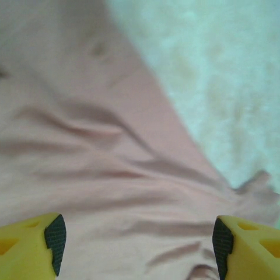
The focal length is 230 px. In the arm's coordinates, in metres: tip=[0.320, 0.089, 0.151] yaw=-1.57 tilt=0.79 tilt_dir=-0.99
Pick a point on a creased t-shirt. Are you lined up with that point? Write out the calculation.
Creased t-shirt: pixel (72, 146)
Spot straight below the gripper: (38, 175)
Gap right in the image ≈ 0.030 m
Gap up in the image ≈ 0.024 m
Image right, in the arm's axes = (cos(yaw), sin(yaw)) = (cos(-1.57), sin(-1.57)) = (0.001, -1.000)
Image up, in the arm's axes = (-sin(yaw), cos(yaw)) = (1.000, 0.001)
Move = gap right × image right + gap up × image up = 0.030 × (0.001, -1.000) + 0.024 × (1.000, 0.001) = (0.024, -0.030) m
Goal = tip + move = (0.320, 0.089) + (0.024, -0.030) = (0.344, 0.059) m
Length of the move = √(0.024² + (-0.030)²) = 0.038 m
Lined up (within 0.02 m)? 0.038 ≥ 0.02, so no
